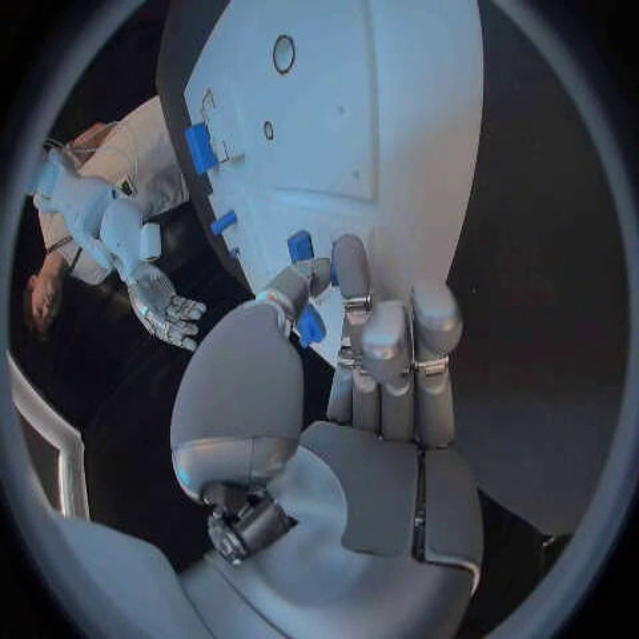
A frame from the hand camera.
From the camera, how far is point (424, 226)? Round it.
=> 8 centimeters.
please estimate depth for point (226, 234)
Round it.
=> 29 centimeters.
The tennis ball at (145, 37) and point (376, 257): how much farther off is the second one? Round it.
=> Not visible.
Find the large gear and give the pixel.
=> Large gear not visible.
